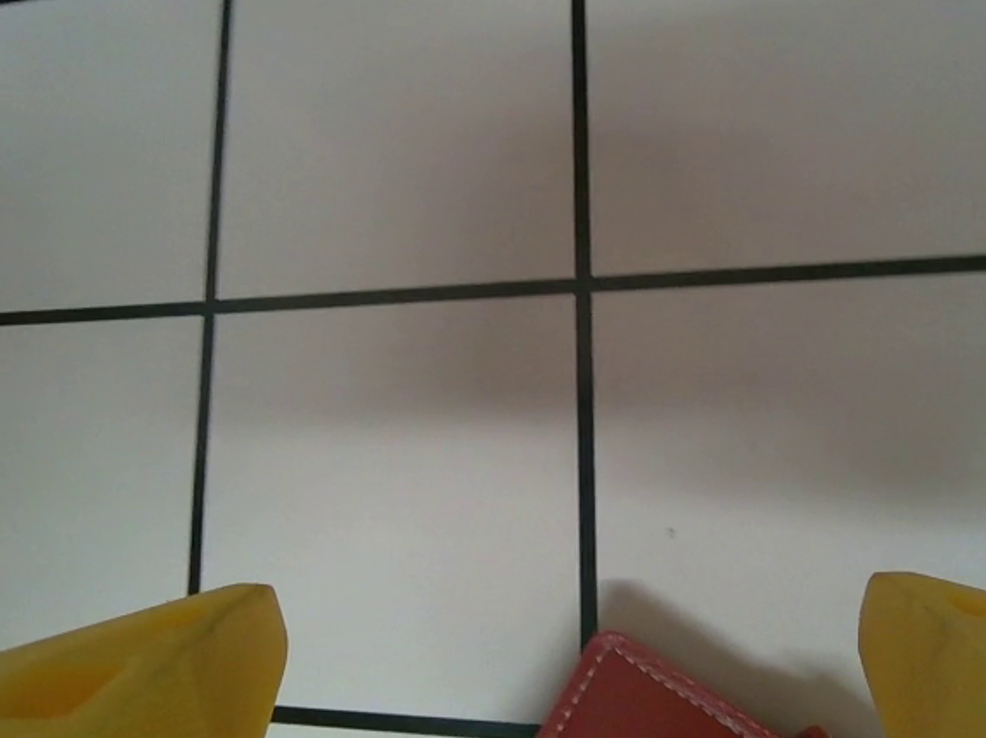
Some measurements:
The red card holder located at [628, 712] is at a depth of 13.5 cm.
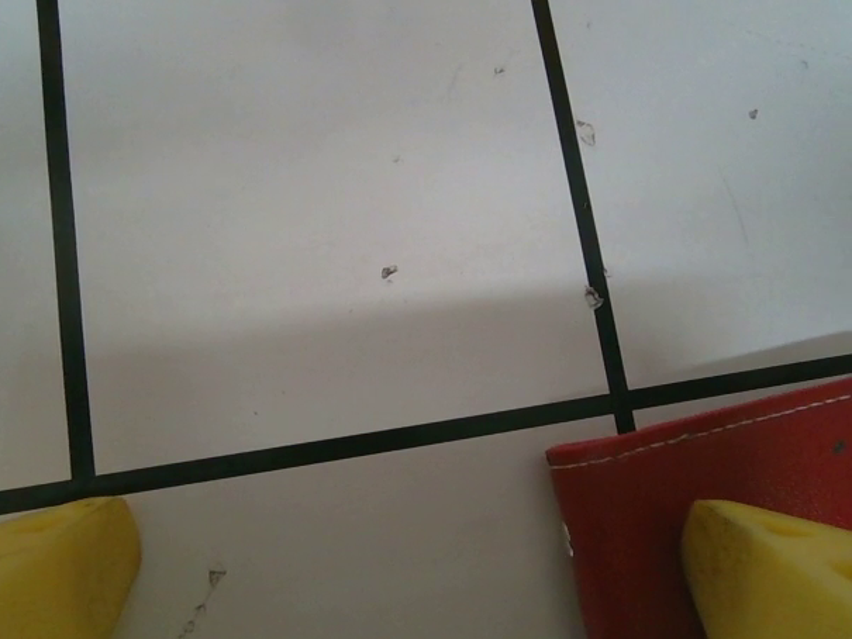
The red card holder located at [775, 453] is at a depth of 9.8 cm.
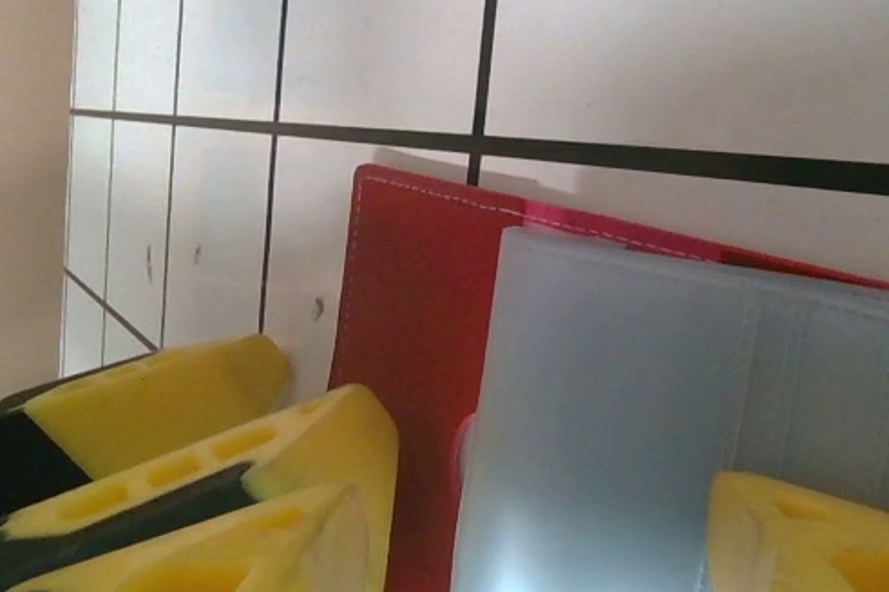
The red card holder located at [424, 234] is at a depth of 15.7 cm.
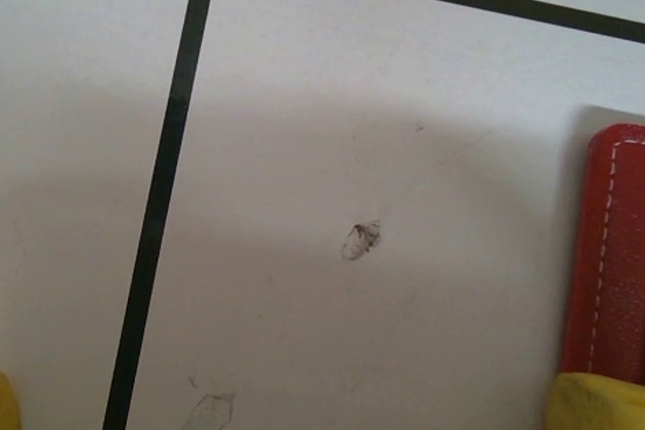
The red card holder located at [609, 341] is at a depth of 9.6 cm.
